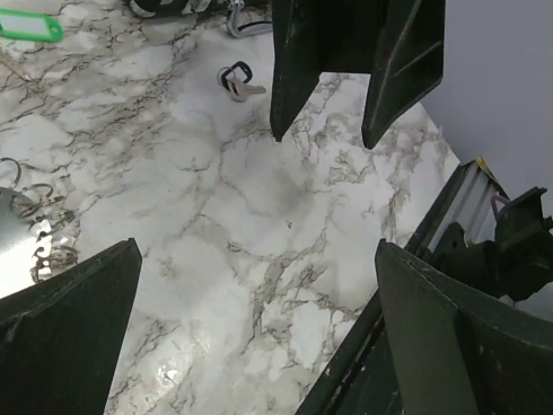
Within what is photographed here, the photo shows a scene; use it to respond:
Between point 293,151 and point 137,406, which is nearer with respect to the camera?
point 137,406

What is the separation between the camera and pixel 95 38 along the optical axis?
34.1cm

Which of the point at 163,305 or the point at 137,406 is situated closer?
the point at 137,406

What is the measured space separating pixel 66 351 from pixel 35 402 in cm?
1.4

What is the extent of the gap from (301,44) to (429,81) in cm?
7.6

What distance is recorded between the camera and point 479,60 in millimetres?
679

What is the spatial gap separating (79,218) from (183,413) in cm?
13.8

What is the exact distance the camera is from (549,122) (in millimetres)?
669

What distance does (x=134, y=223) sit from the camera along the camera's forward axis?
30.2cm

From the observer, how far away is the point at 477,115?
28.21 inches

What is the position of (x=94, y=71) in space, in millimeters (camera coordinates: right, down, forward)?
(-137, -102, 328)

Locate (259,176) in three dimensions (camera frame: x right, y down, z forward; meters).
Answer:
(-0.016, -0.028, 0.398)

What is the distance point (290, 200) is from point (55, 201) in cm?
20.6

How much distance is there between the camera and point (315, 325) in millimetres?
371

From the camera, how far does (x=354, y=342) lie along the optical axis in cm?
39.9

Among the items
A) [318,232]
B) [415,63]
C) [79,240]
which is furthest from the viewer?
[318,232]

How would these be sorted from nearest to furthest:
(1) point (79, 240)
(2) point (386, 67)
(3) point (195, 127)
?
(2) point (386, 67) < (1) point (79, 240) < (3) point (195, 127)

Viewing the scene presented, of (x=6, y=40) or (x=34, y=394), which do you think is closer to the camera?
(x=34, y=394)

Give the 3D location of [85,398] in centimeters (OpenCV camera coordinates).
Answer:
(-4.8, 4.8, 11.1)

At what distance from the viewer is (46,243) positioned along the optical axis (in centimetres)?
25.9

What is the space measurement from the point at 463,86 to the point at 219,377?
616 mm

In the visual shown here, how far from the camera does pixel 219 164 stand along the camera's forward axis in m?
0.373

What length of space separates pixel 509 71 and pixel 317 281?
499mm
